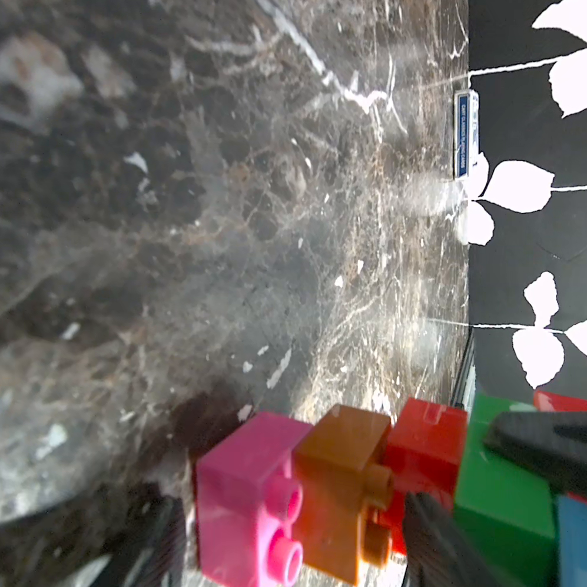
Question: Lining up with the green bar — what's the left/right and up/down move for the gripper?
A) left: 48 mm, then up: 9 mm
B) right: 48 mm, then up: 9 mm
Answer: B

